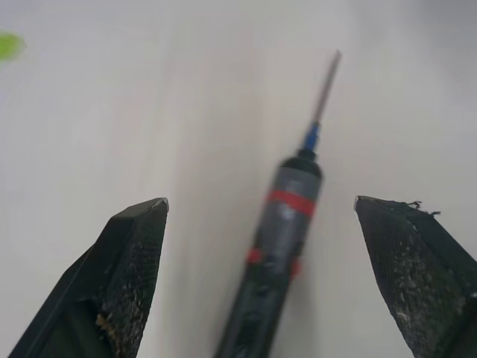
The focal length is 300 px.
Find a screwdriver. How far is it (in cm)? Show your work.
Pixel: (272, 266)
Edges: (266, 200), (311, 216)
Span in the image = √((311 − 266)² + (216 − 200)²) = 48 px
Actual span ≈ 3.0 cm
Depth = focal length × actual span / span in the image = 300 × 3.0 / 48 = 18.8 cm
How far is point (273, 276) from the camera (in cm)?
17.4
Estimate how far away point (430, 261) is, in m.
0.06
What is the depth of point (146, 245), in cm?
7.8
